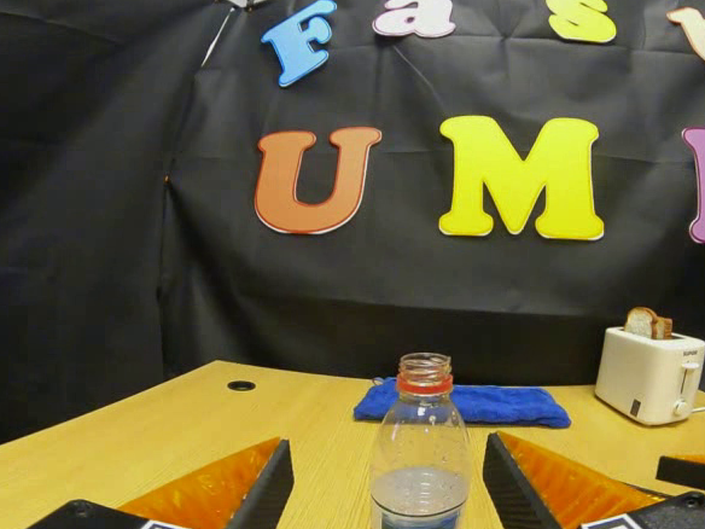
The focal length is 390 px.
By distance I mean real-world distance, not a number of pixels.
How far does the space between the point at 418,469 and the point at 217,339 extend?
816mm

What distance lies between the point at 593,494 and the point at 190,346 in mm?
978

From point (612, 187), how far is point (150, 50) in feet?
4.08

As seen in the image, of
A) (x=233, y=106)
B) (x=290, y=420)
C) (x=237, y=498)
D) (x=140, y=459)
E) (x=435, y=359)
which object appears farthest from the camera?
(x=233, y=106)

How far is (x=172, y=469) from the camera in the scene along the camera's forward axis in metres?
0.34

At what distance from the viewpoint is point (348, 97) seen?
2.815 ft

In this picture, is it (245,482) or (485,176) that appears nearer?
(245,482)

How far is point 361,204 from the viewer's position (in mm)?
795

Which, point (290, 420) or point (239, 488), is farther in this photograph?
point (290, 420)

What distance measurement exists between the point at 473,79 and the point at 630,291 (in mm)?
641

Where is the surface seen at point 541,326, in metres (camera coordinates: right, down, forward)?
(0.371, 0.137, 0.684)

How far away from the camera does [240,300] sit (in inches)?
33.85

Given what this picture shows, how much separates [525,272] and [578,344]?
210 millimetres

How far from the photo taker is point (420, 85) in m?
0.81

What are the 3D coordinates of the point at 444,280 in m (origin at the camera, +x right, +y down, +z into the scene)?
(0.178, 0.035, 0.729)

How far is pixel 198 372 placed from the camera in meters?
0.73

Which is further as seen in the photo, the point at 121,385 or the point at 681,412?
the point at 121,385

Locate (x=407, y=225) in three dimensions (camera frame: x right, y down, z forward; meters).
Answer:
(0.108, -0.090, 0.759)

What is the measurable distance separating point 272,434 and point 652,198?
866mm

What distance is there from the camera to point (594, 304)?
0.66 m

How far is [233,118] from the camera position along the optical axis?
3.058 ft

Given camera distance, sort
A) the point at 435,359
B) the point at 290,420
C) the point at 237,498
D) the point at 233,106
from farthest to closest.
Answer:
1. the point at 233,106
2. the point at 290,420
3. the point at 435,359
4. the point at 237,498

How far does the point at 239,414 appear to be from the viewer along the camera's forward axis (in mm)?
541
